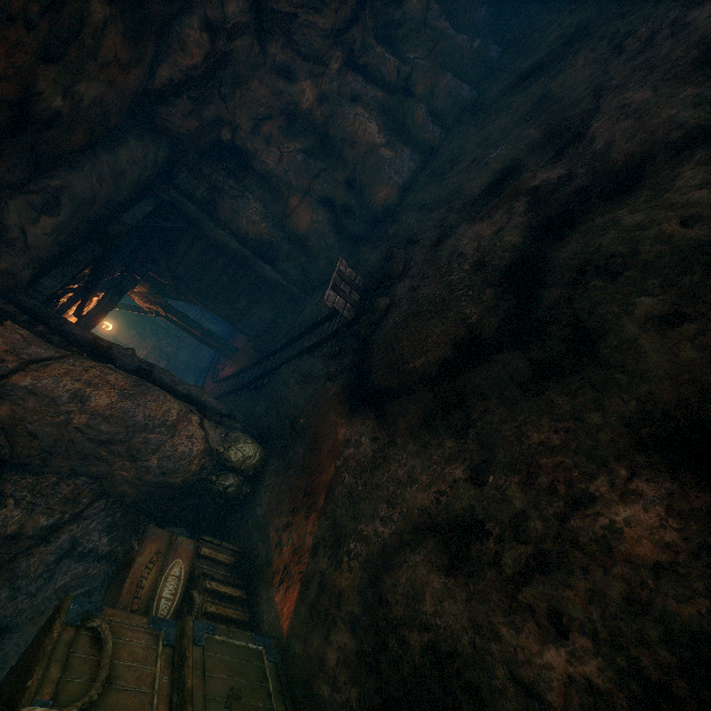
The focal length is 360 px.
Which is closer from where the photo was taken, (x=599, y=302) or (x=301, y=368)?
(x=599, y=302)

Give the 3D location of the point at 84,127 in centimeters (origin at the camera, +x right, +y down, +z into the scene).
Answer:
(-408, -344, 536)

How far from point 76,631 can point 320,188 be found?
9.04m

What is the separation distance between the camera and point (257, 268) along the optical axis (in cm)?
932

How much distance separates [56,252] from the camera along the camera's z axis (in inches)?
247

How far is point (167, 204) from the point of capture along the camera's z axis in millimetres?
8477

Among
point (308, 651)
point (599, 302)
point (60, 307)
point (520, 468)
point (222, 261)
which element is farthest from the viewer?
point (222, 261)

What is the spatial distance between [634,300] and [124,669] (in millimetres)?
4294

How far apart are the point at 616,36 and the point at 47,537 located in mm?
10330

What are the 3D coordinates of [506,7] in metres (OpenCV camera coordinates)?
(4.42, -10.23, 10.45)

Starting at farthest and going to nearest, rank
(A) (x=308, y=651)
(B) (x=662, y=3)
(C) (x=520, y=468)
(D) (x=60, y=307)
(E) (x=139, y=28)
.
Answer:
(D) (x=60, y=307), (E) (x=139, y=28), (B) (x=662, y=3), (A) (x=308, y=651), (C) (x=520, y=468)

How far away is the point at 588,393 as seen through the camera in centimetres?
247

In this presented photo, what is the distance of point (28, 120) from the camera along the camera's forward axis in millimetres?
4387

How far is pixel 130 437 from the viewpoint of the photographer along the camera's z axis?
514 cm

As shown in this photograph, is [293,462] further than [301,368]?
No

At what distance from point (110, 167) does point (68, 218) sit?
140 cm

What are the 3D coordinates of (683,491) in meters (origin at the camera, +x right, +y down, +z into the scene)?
(1.66, 0.69, 1.80)

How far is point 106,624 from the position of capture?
247 centimetres

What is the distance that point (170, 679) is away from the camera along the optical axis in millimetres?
2461

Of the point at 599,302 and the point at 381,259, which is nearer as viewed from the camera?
the point at 599,302

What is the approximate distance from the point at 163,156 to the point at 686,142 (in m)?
8.96

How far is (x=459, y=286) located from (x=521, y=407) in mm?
1854

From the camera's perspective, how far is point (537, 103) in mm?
5801
